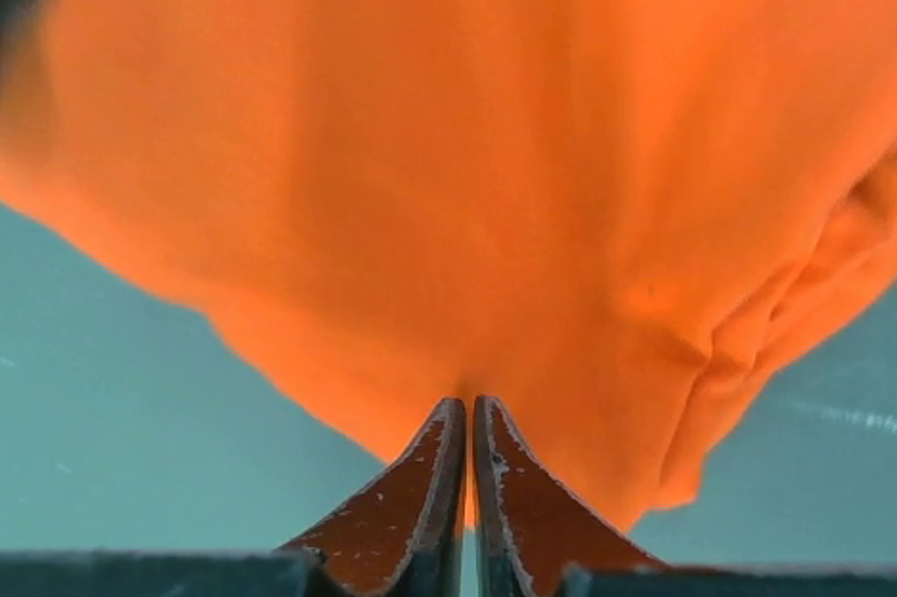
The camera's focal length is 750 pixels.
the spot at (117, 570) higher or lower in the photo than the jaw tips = lower
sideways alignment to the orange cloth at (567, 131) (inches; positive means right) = 0.8
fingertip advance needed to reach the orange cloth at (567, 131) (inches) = 1.8
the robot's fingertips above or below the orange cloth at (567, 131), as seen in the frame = below
